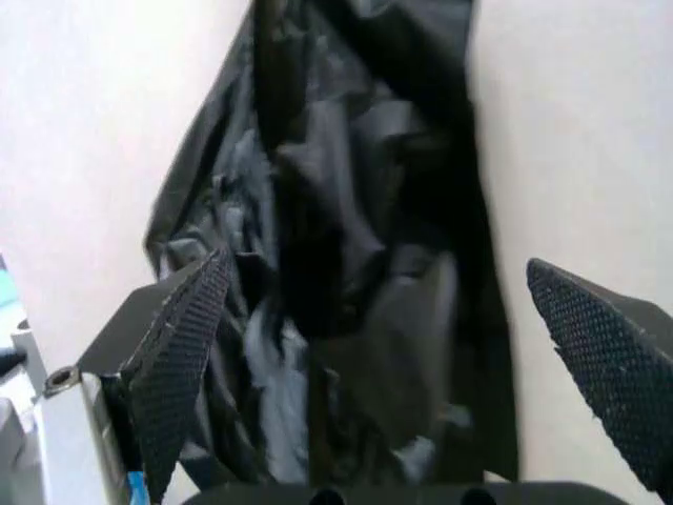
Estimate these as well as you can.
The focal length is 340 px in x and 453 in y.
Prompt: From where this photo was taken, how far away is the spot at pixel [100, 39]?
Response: That's 37.8 cm.

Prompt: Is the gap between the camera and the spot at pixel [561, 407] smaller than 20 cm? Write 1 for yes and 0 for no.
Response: 0

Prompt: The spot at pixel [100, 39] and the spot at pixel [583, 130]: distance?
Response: The distance is about 48.0 cm.

